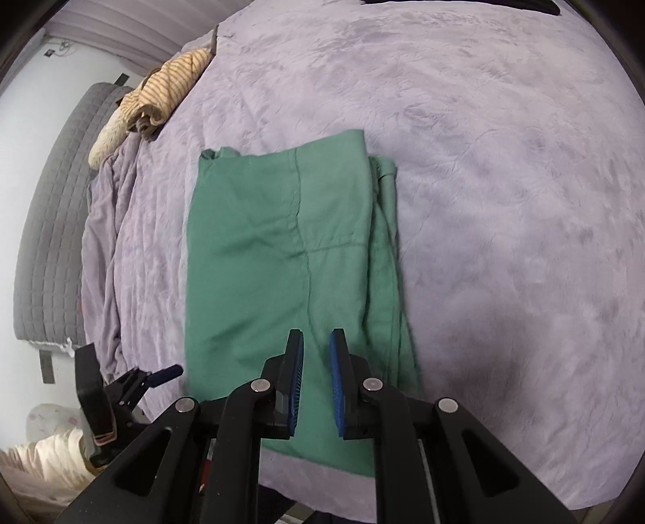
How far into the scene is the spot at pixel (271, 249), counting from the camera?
~19.8 centimetres.
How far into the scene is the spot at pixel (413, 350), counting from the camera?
~16.7 centimetres.
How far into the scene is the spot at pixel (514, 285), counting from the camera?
~13.4 centimetres.
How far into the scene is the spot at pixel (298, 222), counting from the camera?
~18.9 centimetres.
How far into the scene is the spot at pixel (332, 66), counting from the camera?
~23.9 centimetres.
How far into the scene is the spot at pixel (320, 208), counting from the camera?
~18.1 centimetres.
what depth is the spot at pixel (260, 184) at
~21.9 centimetres.
